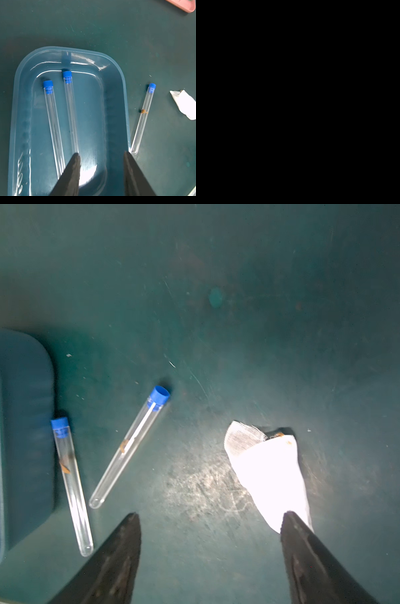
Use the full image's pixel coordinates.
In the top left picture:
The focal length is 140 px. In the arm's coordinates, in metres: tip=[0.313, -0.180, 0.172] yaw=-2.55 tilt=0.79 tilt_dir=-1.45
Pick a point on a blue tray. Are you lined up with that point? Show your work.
Blue tray: at (94, 104)
Spot straight below the gripper: (64, 135)
Gap right in the picture ≈ 0.055 m
Gap up in the picture ≈ 0.052 m
Picture right, in the arm's axes = (cos(yaw), sin(yaw)) = (cos(-2.55), sin(-2.55)) = (-0.830, -0.558)
Picture up, in the arm's axes = (-sin(yaw), cos(yaw)) = (0.558, -0.830)
Move = gap right × picture right + gap up × picture up = 0.055 × (-0.830, -0.558) + 0.052 × (0.558, -0.830) = (-0.017, -0.074) m
Goal = tip + move = (0.313, -0.180) + (-0.017, -0.074) = (0.296, -0.254) m
Length of the move = √((-0.017)² + (-0.074)²) = 0.076 m
Lined up (within 0.02 m)? 0.076 ≥ 0.02, so no
